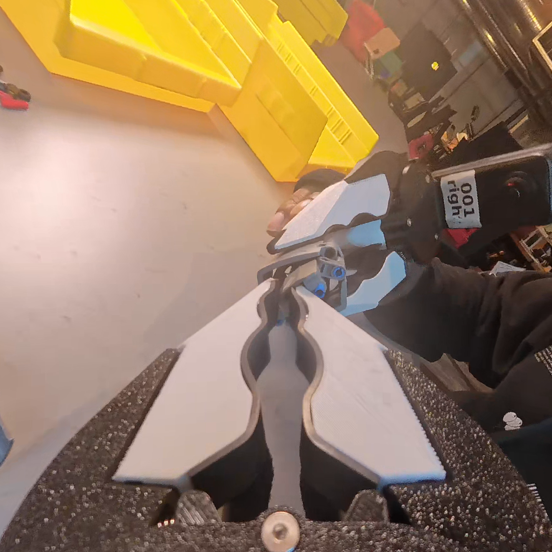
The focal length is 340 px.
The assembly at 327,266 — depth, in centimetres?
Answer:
The camera is 16.8cm from the assembly at 327,266.
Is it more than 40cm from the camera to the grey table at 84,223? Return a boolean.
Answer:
false
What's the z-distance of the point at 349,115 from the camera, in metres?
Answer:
Maybe 0.589m.
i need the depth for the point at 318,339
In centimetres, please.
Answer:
Looks like 9.9cm.
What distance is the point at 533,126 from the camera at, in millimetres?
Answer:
Somewhere near 5168mm.
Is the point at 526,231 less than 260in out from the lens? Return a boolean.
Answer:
true
